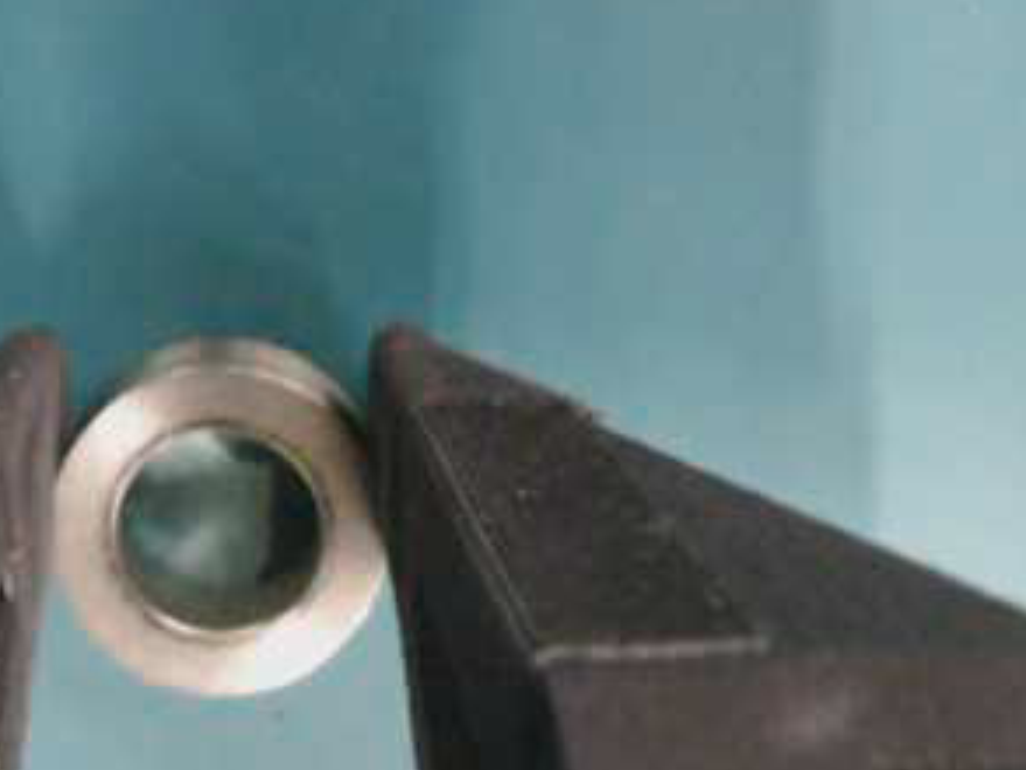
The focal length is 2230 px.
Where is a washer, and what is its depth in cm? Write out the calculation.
Position in the image: (215, 523)
Endpoints: (220, 341), (220, 694)
Size in the image = 694 − 341 = 353 px
Real size ≈ 2.5 cm
Depth = focal length × real size / size in the image = 2230 × 2.5 / 353 = 15.8 cm
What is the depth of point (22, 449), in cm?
14.7
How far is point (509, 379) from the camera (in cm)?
14.8
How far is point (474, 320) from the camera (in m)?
0.162
